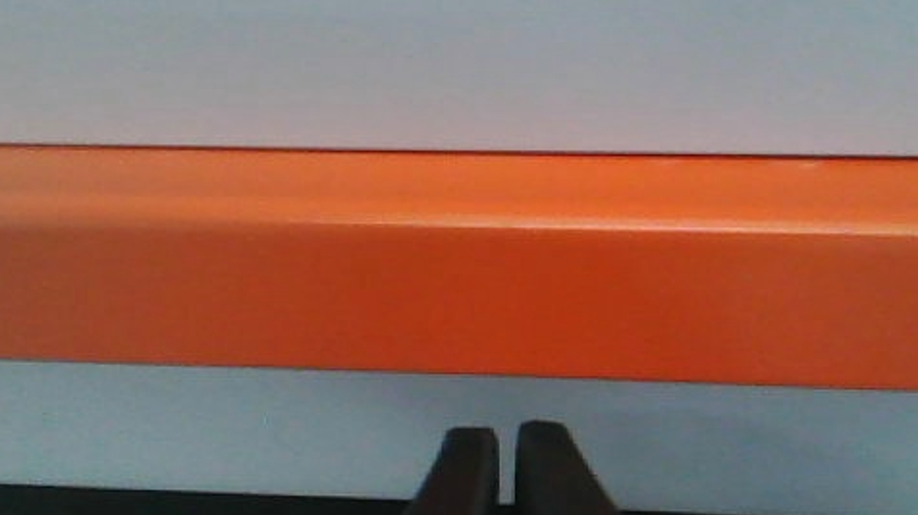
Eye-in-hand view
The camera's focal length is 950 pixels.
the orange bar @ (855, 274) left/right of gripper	right
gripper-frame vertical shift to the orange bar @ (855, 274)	up 2.6 centimetres
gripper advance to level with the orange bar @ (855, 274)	1.0 centimetres
